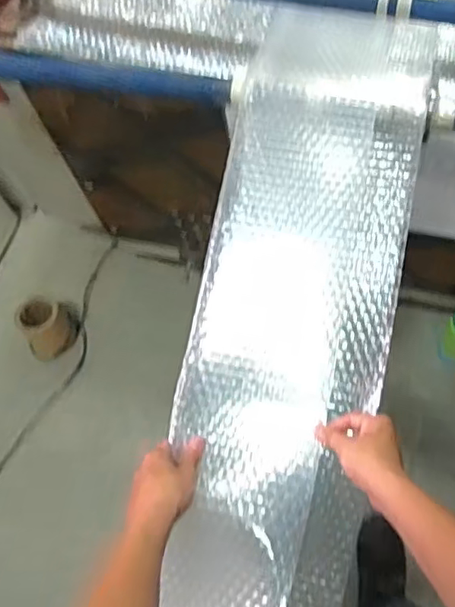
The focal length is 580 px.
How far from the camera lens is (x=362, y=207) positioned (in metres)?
0.66

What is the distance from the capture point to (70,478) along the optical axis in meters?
1.41

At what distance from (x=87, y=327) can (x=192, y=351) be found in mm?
958

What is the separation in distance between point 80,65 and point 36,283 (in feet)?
3.02

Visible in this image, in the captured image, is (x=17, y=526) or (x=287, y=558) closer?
(x=287, y=558)

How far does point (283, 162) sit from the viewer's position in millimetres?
683

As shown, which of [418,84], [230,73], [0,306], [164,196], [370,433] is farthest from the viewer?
[0,306]

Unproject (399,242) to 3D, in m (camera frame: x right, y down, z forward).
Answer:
(0.196, -0.070, 0.635)

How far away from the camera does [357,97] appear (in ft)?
2.20

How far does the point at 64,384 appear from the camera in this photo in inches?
59.68

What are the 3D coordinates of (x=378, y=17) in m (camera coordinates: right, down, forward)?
(0.212, -0.403, 0.751)

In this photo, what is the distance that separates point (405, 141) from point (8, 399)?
121.6cm

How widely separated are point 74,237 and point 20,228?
0.492 ft

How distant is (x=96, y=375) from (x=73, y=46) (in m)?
0.81

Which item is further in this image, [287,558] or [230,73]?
[230,73]

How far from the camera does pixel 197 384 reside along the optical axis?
684mm

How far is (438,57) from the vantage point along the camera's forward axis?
786mm

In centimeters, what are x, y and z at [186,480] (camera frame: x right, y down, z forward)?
(-3.7, 17.4, 62.2)

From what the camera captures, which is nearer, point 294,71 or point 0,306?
point 294,71

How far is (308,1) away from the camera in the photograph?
0.80m

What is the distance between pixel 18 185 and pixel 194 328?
1.14m

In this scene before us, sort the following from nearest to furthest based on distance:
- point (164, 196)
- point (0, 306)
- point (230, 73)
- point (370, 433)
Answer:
1. point (370, 433)
2. point (230, 73)
3. point (164, 196)
4. point (0, 306)

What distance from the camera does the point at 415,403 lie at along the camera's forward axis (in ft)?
4.43
